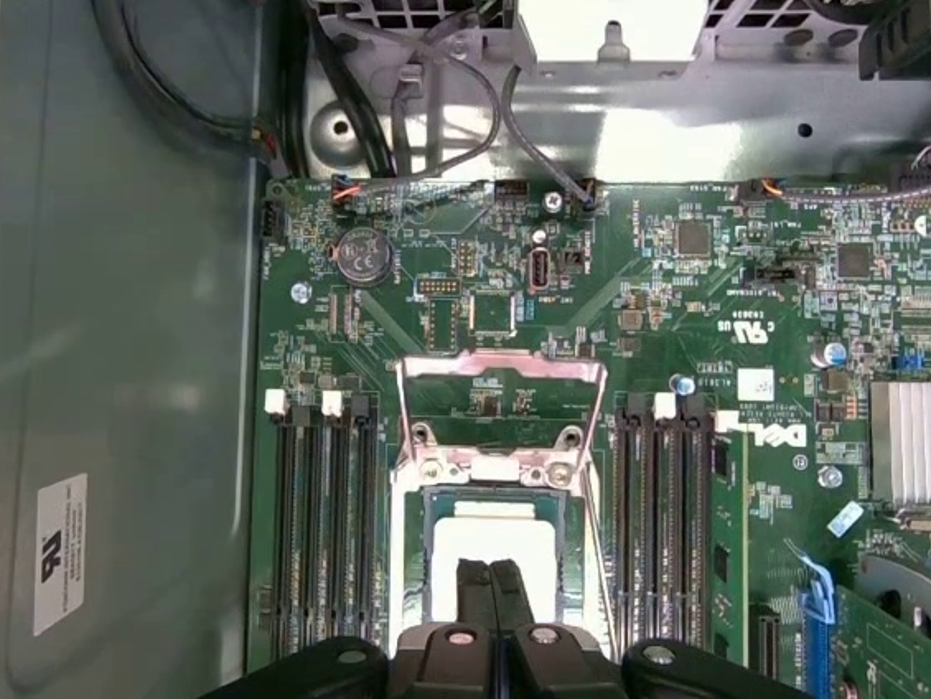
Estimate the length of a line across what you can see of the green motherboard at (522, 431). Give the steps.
Actual size ≈ 22.7 cm
Endpoints: (256, 422), (877, 443)
Apparent size = √((877 - 256)² + (443 - 422)²) = 621 px
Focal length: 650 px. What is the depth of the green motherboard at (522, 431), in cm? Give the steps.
Distance from the camera = focal length · actual size / apparent size = 650 · 22.7 / 621 = 23.8 cm
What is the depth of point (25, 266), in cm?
12.5
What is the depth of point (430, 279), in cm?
24.6
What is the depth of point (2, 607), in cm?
12.1
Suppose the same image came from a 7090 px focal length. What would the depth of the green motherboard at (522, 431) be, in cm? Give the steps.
Distance from the camera = focal length · actual size / apparent size = 7090 · 22.7 / 621 = 259.2 cm
